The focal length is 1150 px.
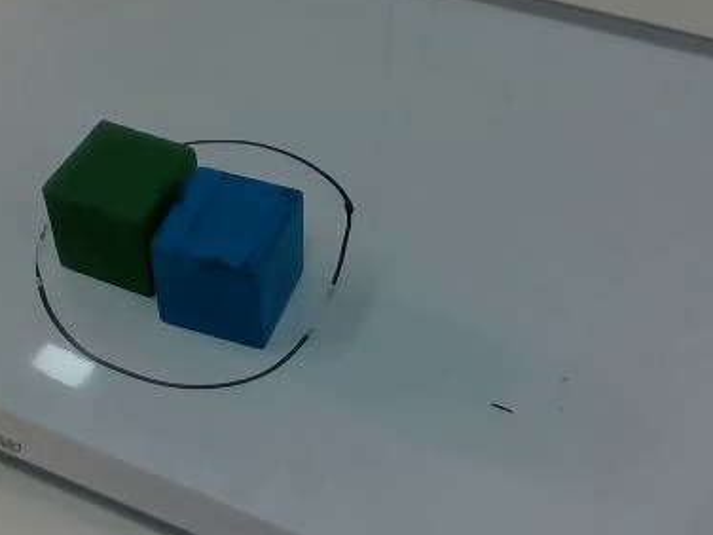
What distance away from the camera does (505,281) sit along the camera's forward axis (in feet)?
1.688

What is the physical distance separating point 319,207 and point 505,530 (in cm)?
18.7

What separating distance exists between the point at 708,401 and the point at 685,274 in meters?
0.069

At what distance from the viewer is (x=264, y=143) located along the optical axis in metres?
0.578

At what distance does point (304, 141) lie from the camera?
578 millimetres

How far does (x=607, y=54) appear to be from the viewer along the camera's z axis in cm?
62.9

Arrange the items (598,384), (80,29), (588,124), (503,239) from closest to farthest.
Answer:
(598,384), (503,239), (588,124), (80,29)

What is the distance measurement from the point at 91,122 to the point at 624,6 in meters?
0.302

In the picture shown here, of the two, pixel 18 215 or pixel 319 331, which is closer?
pixel 319 331

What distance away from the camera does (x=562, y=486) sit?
1.446 ft

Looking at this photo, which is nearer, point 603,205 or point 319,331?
point 319,331

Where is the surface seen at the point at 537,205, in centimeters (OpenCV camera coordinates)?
(8.3, -2.8, 54.8)

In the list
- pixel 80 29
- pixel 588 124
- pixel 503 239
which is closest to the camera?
pixel 503 239

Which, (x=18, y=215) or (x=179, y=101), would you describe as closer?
(x=18, y=215)

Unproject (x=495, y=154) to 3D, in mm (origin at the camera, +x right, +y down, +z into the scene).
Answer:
(67, -54, 573)

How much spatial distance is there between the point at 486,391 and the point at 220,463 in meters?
0.112

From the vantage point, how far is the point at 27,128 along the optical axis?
58.5 cm

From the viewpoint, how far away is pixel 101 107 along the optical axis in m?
0.597

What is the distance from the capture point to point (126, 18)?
652 millimetres

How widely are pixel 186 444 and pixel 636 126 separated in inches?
11.09

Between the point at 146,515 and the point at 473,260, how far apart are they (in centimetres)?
18.8

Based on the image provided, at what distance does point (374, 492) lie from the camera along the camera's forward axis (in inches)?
17.18

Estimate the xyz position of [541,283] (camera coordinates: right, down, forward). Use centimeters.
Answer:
(8.0, 0.7, 51.4)
